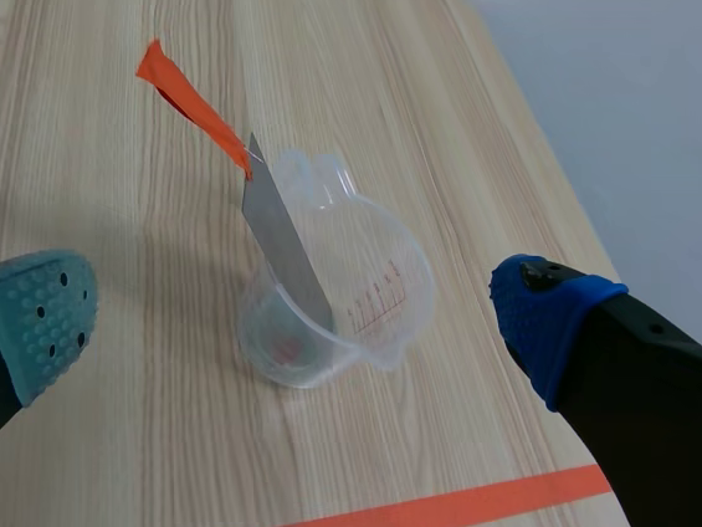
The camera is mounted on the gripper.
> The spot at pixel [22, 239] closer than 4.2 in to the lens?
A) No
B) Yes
A) No
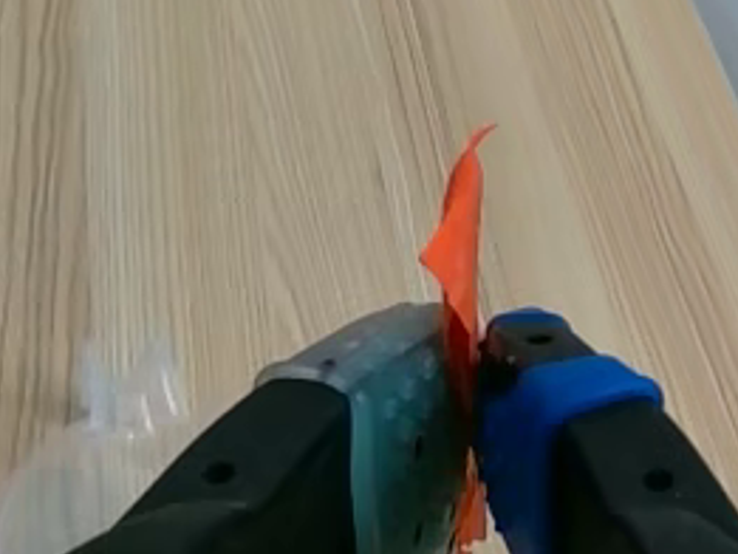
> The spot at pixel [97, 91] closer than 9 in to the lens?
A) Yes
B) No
B) No
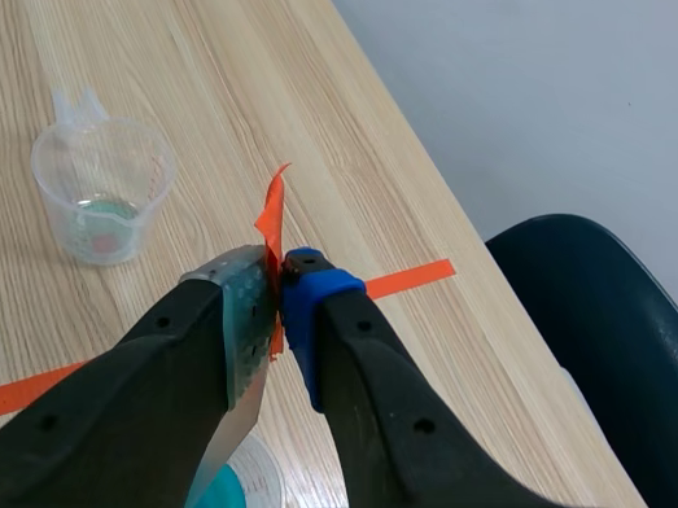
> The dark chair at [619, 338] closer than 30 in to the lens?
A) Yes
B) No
A) Yes
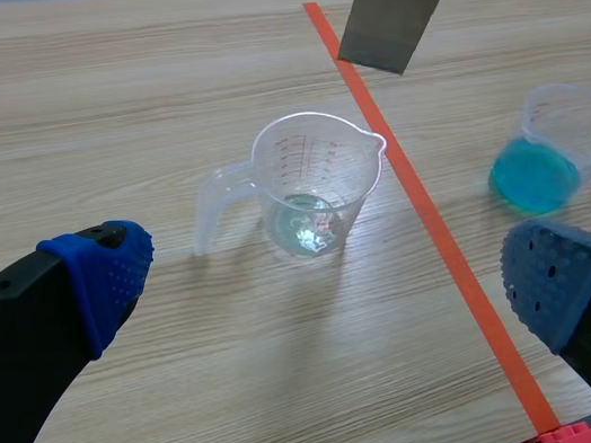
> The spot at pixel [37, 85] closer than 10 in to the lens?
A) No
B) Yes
A) No
